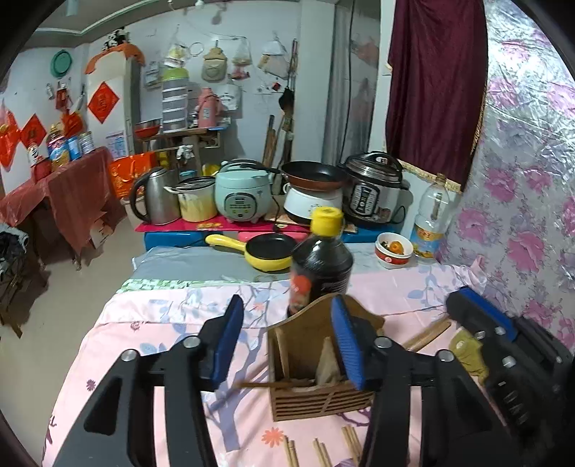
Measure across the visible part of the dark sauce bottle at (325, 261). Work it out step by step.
Actual size ≈ 6.9 cm
Endpoints: (292, 260), (352, 263)
Size in the image = sqrt((352 - 292)^2 + (263 - 260)^2) = 60 px
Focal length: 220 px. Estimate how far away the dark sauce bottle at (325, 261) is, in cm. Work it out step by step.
Depth = focal length * actual size / size in the image = 220 * 6.9 / 60 = 25.3 cm
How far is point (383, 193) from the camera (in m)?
0.759
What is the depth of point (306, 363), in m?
0.258
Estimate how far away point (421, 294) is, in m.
0.484
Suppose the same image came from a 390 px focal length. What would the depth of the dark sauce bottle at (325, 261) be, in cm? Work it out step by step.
Depth = focal length * actual size / size in the image = 390 * 6.9 / 60 = 44.9 cm
